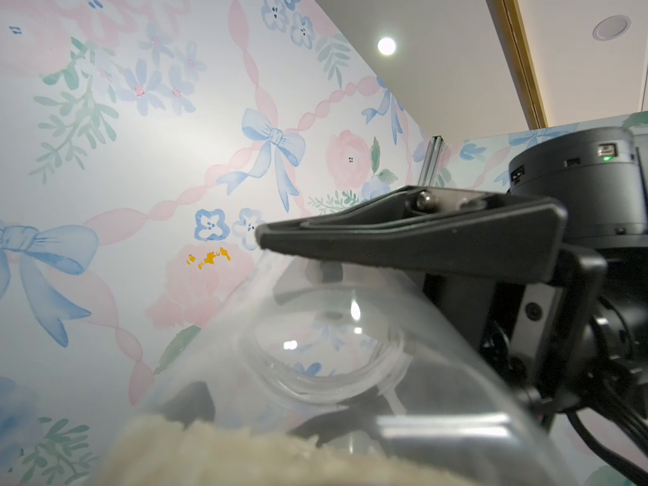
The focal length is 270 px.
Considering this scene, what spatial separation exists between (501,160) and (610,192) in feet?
2.433

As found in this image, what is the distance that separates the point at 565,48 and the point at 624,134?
207.6cm

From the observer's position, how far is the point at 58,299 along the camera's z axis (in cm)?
36.5

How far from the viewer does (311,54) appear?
0.583 m

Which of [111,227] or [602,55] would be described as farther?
[602,55]

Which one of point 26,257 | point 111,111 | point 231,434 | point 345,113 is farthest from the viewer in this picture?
point 345,113

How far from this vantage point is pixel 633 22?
1261 millimetres

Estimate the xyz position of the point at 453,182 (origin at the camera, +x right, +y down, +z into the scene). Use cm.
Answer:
(39.5, -17.0, 82.0)

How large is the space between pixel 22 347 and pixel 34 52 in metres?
0.335

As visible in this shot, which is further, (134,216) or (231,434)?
(134,216)

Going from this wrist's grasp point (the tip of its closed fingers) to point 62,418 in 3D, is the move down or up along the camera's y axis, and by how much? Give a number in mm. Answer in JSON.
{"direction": "down", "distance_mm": 176}

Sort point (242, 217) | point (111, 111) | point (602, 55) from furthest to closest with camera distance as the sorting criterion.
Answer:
1. point (602, 55)
2. point (242, 217)
3. point (111, 111)

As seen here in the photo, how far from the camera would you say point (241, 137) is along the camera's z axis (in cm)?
50.3

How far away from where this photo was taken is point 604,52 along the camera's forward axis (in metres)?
1.438

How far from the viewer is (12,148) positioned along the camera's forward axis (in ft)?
1.073

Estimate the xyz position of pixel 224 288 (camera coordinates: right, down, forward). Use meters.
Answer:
(-0.184, 0.080, 0.510)

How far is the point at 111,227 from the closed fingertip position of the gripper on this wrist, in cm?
43.3

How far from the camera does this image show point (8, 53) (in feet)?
1.046

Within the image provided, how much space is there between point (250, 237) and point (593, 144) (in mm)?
490

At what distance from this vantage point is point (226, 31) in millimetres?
470

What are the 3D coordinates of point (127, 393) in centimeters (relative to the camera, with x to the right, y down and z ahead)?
(-30.6, 22.0, 42.7)

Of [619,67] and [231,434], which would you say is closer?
[231,434]

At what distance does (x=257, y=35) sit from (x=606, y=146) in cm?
55.4

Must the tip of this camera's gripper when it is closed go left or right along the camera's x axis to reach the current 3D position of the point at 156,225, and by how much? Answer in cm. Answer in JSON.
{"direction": "left", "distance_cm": 26.2}

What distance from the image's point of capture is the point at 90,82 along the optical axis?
366mm

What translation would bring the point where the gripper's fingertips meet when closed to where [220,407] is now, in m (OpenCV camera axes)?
(-0.042, 0.007, 0.009)

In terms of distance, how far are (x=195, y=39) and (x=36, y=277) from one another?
1.274 feet
